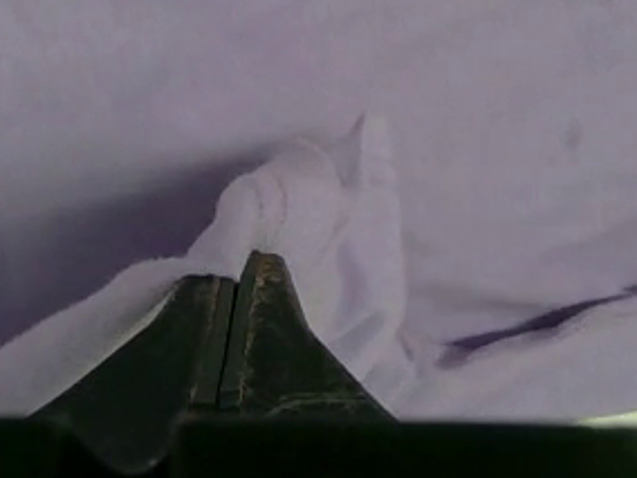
Prompt: Is it point column 171, row 328 or point column 398, row 239 that's farther from the camera? Tell me briefly.
Response: Point column 398, row 239 is further.

Prompt: Is the camera closer to point column 528, row 79 than to point column 151, row 207? (yes/no)
Response: No.

Prompt: what is distance of point column 153, row 380 to the camera
Tell me briefly.
Response: I'd estimate 4 inches.

